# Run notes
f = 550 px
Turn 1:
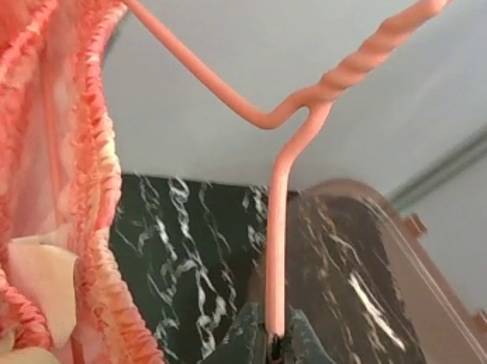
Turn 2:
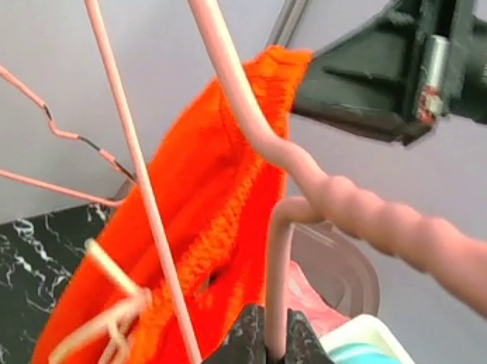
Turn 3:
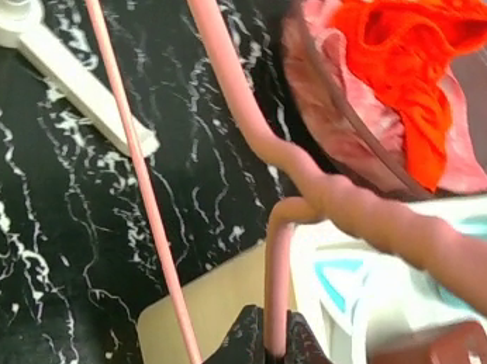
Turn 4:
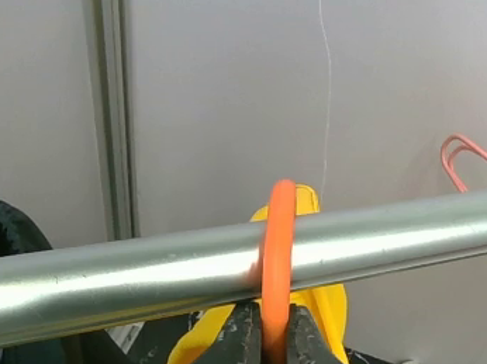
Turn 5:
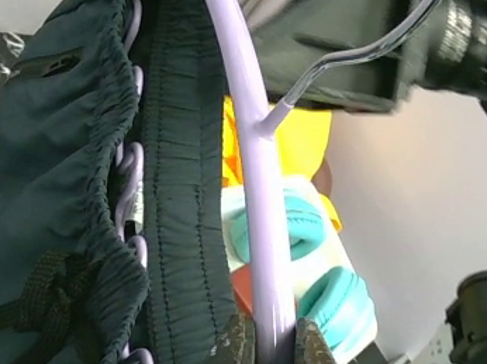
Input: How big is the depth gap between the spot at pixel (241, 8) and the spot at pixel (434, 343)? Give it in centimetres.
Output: 57.6 centimeters
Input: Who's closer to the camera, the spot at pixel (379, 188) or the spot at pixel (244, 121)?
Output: The spot at pixel (244, 121)
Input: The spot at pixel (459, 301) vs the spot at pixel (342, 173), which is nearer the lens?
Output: The spot at pixel (459, 301)
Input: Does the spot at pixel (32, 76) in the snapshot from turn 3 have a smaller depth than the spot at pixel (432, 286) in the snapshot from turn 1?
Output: Yep
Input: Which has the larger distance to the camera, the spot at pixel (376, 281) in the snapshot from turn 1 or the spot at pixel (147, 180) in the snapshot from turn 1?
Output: The spot at pixel (376, 281) in the snapshot from turn 1
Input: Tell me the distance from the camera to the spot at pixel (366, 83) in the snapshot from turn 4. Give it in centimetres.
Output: 49.6 centimeters
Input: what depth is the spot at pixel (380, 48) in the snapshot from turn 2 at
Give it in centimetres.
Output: 32.1 centimeters
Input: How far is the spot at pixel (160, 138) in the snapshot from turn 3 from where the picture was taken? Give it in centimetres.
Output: 61.1 centimeters
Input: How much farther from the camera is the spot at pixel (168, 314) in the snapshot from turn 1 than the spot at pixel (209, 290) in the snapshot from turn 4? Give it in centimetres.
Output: 50.2 centimeters
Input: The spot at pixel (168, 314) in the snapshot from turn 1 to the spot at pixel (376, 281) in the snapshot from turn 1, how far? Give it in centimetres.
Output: 38.0 centimeters
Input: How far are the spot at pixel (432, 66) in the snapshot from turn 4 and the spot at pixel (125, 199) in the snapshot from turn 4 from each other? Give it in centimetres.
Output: 39.6 centimeters
